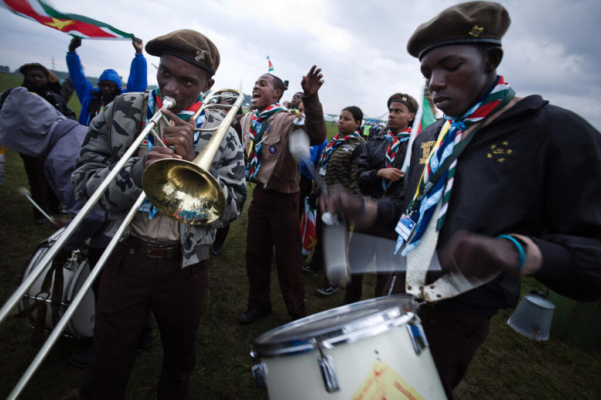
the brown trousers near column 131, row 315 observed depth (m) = 0.92
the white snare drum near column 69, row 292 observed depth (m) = 1.24
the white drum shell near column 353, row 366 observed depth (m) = 0.67
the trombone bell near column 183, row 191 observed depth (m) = 0.89
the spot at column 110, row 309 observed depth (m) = 0.91
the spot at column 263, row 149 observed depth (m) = 1.75
